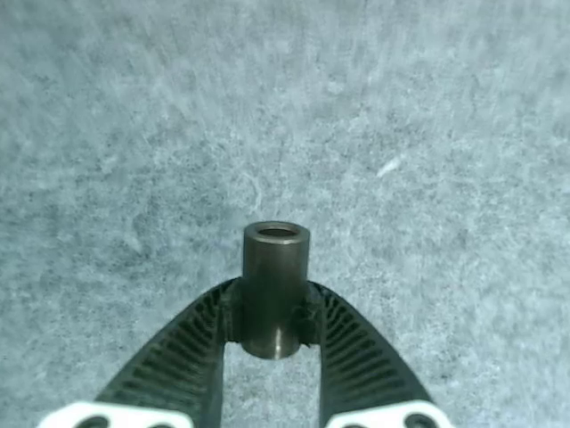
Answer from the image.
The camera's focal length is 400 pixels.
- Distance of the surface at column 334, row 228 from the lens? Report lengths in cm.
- I'd estimate 16.2 centimeters.
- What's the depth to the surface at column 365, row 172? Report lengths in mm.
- Maybe 162 millimeters.
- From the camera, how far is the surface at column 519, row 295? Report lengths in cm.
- About 16.0 centimeters.
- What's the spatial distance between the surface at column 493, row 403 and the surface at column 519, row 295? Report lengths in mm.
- The distance is about 44 millimeters.
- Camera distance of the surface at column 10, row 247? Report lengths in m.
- I'd estimate 0.165 meters.
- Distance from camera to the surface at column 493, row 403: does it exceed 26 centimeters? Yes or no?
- No
